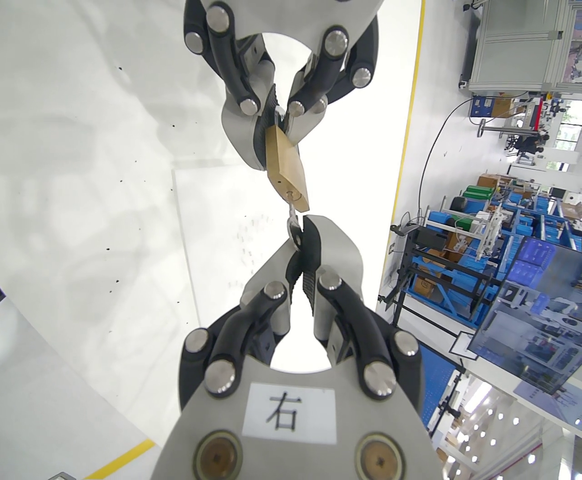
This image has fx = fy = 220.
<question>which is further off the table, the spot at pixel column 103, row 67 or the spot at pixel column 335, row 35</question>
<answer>The spot at pixel column 335, row 35.</answer>
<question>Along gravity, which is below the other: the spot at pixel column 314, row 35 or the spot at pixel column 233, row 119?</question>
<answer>The spot at pixel column 233, row 119.</answer>
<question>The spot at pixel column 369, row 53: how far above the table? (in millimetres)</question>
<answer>159 millimetres.</answer>
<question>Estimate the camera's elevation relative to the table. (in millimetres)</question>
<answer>230 millimetres.</answer>
